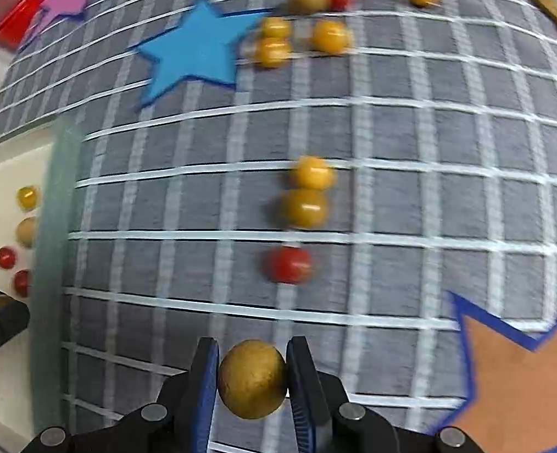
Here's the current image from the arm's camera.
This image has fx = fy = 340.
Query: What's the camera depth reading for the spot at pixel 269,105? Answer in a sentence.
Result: Its depth is about 21 centimeters.
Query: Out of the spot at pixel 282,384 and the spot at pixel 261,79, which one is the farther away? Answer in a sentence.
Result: My answer is the spot at pixel 261,79.
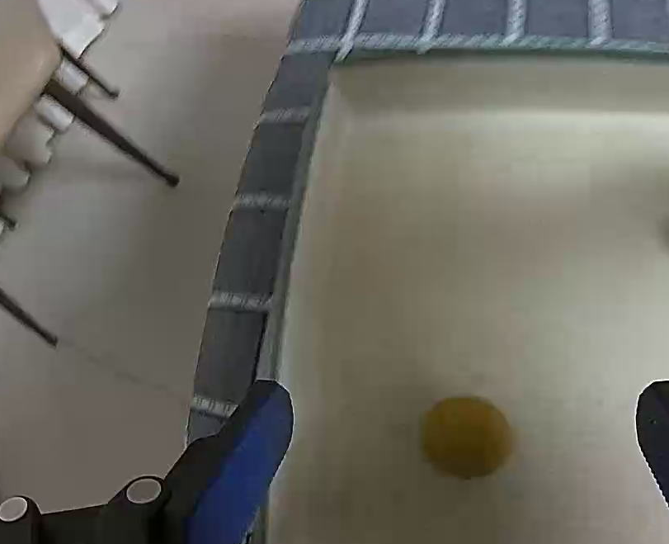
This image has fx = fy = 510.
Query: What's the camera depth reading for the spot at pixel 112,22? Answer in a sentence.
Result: Its depth is about 133 centimeters.
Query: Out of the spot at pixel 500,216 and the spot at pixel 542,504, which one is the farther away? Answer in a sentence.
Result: My answer is the spot at pixel 500,216.
